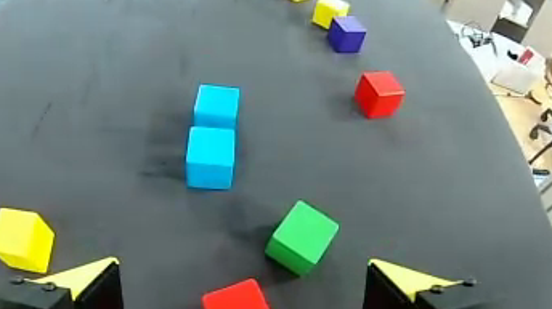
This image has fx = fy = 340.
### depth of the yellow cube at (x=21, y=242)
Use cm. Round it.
16cm

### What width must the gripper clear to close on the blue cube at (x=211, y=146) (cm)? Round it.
3cm

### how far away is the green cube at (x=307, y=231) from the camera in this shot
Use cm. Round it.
19cm

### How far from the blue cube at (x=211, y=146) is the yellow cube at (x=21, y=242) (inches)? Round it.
5in

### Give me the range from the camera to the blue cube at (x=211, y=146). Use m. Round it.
0.22m

